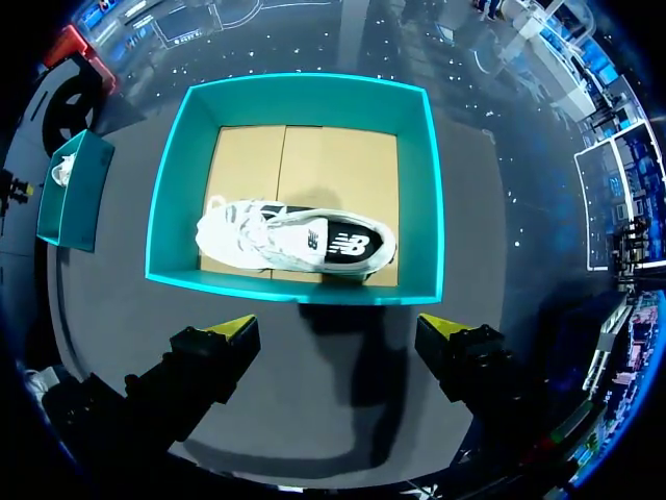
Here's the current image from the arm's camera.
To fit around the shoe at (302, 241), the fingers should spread 7.8 centimeters.
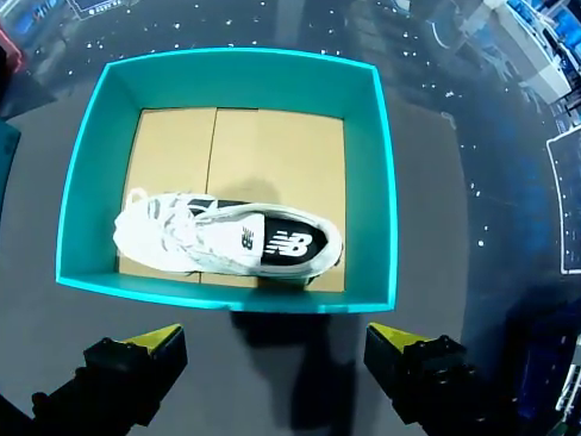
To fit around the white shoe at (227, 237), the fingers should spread 7.8 centimeters.
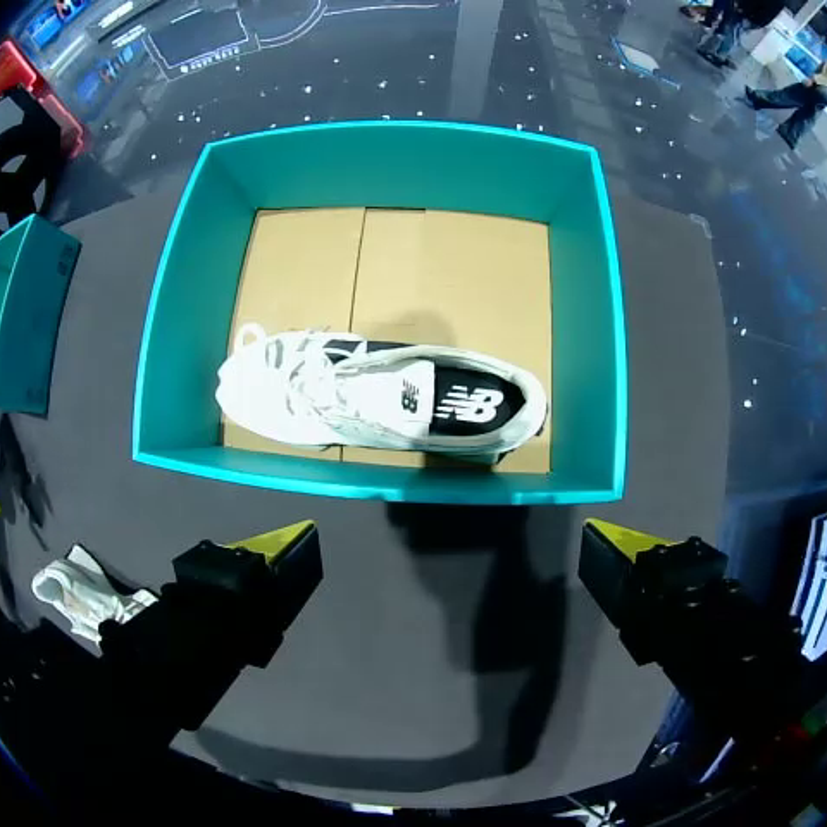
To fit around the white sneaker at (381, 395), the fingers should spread 7.9 centimeters.
